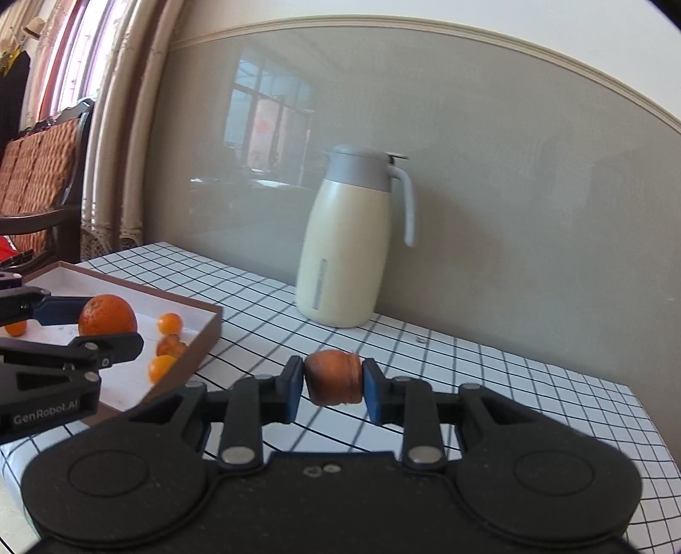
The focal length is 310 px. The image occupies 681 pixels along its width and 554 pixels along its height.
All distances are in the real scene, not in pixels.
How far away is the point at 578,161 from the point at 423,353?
0.439 m

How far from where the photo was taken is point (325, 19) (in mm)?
479

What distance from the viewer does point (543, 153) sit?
1.379 ft

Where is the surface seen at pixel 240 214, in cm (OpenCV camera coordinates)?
(-20.0, -16.2, 65.7)

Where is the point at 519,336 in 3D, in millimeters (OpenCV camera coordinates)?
(345, 86, 512)

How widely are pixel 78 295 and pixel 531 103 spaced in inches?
32.61

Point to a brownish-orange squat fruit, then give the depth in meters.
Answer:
(334, 377), 0.132 meters

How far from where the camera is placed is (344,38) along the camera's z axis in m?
0.481

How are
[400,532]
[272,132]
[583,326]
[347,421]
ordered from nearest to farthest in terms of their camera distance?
[400,532] < [347,421] < [583,326] < [272,132]

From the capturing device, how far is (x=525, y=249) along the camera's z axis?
1.560ft

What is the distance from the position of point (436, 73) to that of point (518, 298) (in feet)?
1.405

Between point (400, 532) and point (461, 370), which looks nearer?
point (400, 532)

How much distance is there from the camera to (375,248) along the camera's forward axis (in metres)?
0.461

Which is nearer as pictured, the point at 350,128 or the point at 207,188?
the point at 350,128

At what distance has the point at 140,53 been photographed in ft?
1.739

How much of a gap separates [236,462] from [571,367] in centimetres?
65.9

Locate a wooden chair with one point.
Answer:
[38, 179]

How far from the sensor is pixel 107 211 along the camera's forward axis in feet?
2.128

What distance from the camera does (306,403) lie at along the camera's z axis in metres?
0.323
